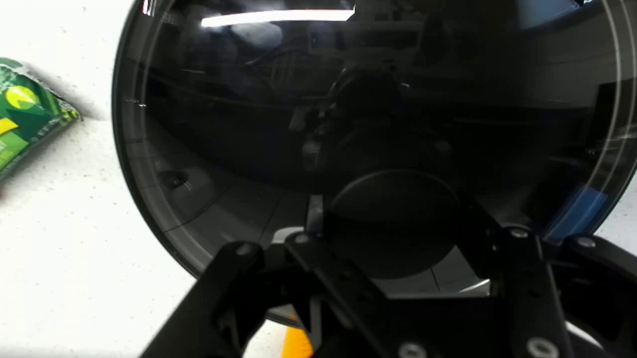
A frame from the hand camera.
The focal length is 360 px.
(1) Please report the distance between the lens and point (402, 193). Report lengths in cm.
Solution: 14.7
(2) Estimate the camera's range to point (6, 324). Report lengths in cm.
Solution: 36.0
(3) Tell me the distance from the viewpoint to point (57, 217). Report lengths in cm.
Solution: 29.5
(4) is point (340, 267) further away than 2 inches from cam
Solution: yes
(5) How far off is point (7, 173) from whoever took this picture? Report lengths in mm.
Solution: 254
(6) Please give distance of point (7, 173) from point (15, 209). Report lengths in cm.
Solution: 5.3
